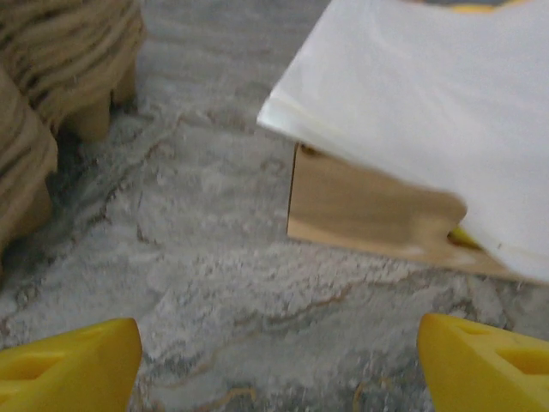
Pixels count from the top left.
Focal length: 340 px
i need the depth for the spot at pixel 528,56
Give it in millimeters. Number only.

191

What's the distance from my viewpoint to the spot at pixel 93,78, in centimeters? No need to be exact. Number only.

17

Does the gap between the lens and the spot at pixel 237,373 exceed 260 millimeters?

No

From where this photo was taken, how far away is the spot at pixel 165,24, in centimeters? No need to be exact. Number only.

31

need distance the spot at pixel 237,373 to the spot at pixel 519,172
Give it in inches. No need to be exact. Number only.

6

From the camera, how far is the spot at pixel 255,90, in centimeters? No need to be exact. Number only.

24

